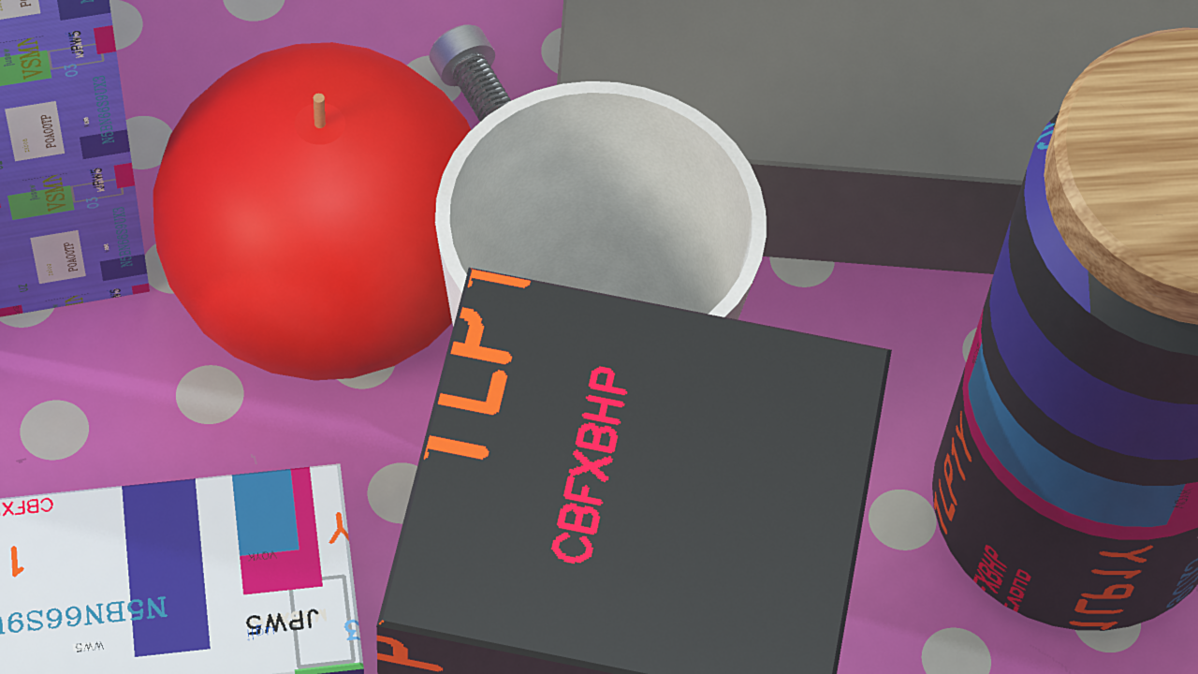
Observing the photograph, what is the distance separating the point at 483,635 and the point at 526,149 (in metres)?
0.21

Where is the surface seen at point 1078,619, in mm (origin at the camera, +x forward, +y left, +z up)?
(713, -111, -66)

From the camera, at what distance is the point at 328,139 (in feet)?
2.28

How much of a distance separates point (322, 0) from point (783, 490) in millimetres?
337

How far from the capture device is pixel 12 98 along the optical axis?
2.219 feet

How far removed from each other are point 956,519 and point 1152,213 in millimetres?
135

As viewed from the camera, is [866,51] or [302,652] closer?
[302,652]

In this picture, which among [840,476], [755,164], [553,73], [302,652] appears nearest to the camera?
[840,476]

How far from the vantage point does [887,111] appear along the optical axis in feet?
2.45

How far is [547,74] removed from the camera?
79.8 cm

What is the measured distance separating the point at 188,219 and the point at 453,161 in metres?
0.08

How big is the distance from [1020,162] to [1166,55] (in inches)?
4.79

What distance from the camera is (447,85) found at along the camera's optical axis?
794 millimetres

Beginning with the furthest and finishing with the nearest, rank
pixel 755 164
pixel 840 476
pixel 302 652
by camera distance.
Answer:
1. pixel 755 164
2. pixel 302 652
3. pixel 840 476

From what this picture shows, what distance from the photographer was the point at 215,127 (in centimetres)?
70.2

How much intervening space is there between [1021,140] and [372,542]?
0.604 feet

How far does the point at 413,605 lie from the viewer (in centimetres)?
49.2

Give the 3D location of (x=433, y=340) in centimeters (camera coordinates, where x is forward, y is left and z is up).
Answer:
(72.8, 3.9, -0.1)

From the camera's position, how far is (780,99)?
2.447ft

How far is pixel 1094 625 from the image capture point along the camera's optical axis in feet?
2.35

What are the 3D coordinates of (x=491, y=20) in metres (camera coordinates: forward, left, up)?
(0.806, 0.028, 0.083)
